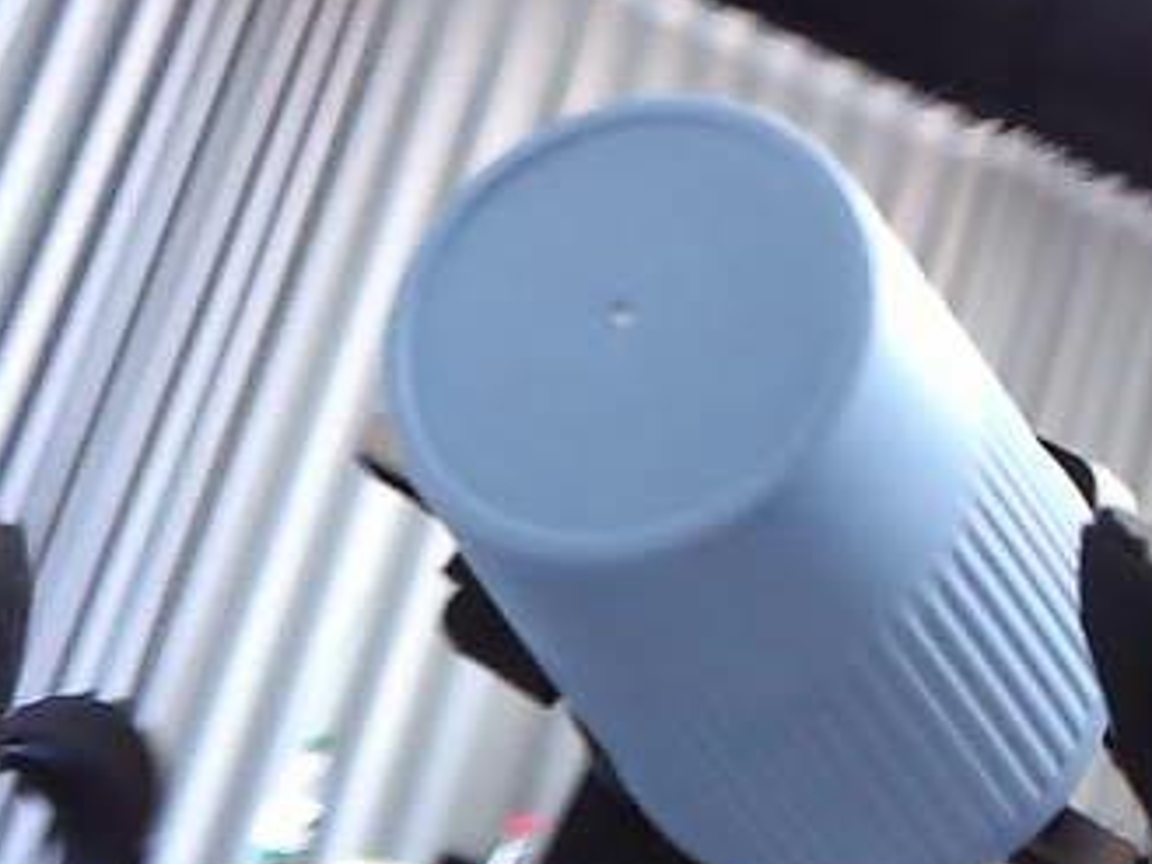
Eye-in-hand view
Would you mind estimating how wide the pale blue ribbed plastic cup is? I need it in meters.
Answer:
0.073m
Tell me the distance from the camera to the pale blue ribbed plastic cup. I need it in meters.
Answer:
0.199m
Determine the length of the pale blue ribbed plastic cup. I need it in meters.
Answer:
0.120m
